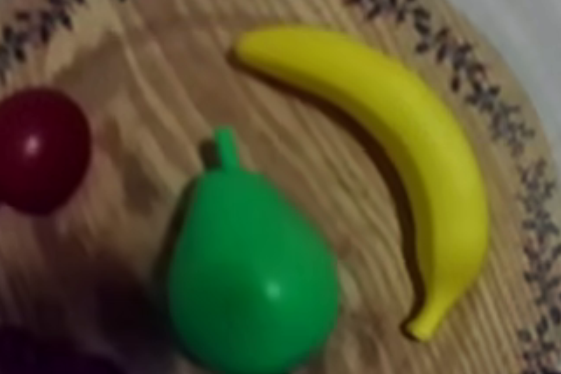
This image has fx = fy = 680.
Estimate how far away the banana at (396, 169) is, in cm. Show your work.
Actual span ≈ 13.3 cm
Edges: (309, 26), (469, 287)
Span in pixels = √((469 - 309)² + (287 - 26)²) = 306 px
Depth = focal length × actual span / span in pixels = 680 × 13.3 / 306 = 29.6 cm
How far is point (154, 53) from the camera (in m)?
0.294
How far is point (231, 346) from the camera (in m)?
0.244
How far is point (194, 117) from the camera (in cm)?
29.9
